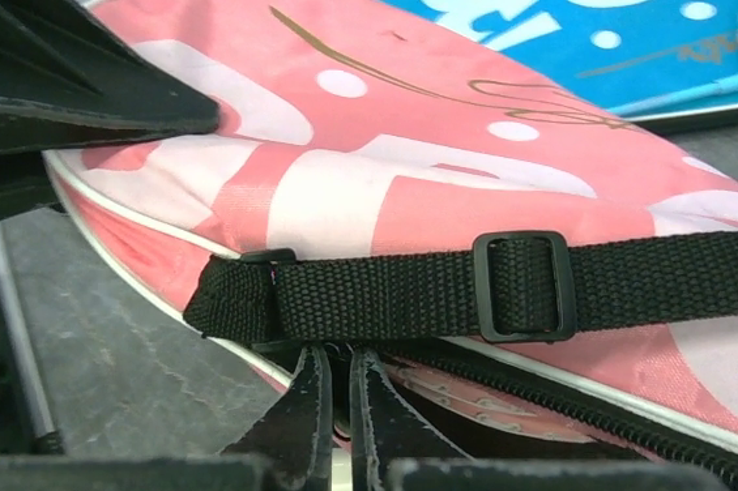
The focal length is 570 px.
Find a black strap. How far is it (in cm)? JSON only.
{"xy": [388, 290], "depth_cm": 12.6}
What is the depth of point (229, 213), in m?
0.147
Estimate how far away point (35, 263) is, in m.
0.405
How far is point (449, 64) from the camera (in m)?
0.251
